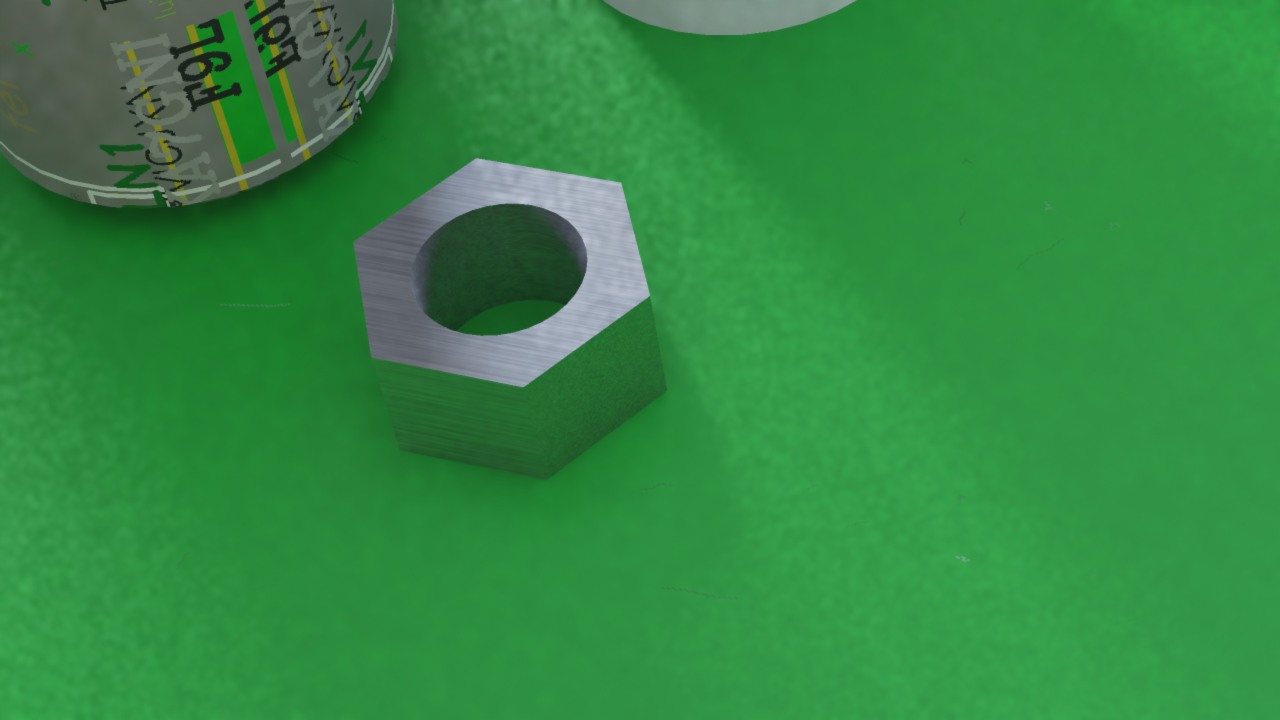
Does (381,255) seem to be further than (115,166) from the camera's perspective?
No

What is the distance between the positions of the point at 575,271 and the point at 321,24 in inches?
2.16

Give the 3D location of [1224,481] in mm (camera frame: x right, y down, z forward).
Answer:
(77, 16, 354)

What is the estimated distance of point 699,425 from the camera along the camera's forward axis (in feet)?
1.219

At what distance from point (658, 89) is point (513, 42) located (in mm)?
27

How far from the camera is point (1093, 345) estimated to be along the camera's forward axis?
372mm

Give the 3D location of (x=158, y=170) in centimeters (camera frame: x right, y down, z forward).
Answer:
(-7.2, -2.8, 39.8)

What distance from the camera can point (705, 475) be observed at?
1.200 feet

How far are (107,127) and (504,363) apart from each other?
3.07 inches

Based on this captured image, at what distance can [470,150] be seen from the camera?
1.355 ft

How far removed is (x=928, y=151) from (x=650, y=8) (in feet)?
0.175

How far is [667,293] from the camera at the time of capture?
1.274 ft

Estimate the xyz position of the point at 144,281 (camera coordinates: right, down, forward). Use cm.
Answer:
(-7.5, -1.2, 40.3)

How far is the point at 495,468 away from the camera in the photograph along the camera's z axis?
0.370 m

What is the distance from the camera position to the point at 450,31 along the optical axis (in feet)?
1.415

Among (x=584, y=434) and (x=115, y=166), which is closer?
(x=584, y=434)

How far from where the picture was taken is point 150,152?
0.396m

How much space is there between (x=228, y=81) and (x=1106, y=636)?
149 millimetres

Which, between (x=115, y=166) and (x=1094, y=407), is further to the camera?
(x=115, y=166)

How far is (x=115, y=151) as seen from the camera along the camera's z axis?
39.6 centimetres

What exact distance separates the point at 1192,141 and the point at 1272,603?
8.3 centimetres
